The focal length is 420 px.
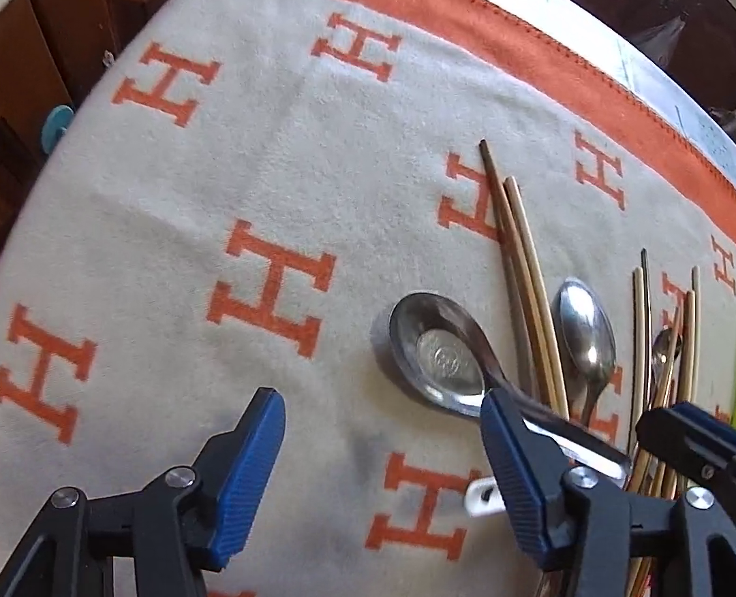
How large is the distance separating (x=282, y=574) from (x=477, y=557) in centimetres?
8.9

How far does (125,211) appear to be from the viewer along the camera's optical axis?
155mm

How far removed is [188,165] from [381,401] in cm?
13.2

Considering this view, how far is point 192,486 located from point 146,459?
86mm

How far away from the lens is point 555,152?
228 mm

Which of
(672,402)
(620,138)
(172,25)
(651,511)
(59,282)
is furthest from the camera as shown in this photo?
(620,138)

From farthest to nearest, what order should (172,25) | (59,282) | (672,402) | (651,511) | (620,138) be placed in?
1. (620,138)
2. (672,402)
3. (172,25)
4. (59,282)
5. (651,511)

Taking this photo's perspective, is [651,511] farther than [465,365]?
No

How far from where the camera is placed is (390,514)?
0.159 metres

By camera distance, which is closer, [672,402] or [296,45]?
[296,45]

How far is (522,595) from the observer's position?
0.164m

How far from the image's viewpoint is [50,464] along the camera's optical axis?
12.4 centimetres

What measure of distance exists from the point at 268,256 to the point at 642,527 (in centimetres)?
15.7

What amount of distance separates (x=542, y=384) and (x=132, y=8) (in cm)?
37.0

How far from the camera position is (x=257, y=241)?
0.168 meters

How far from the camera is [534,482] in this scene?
75 millimetres

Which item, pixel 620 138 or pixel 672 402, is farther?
pixel 620 138

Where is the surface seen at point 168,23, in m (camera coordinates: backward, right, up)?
(-0.177, -0.114, 0.152)

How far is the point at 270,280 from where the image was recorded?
0.167 meters

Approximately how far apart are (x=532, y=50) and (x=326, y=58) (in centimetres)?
15.9

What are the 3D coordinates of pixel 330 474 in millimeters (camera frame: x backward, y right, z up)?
(-157, -15, -70)

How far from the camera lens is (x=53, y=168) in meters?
0.147

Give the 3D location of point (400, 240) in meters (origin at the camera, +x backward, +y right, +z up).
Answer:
(-0.186, 0.014, 0.026)
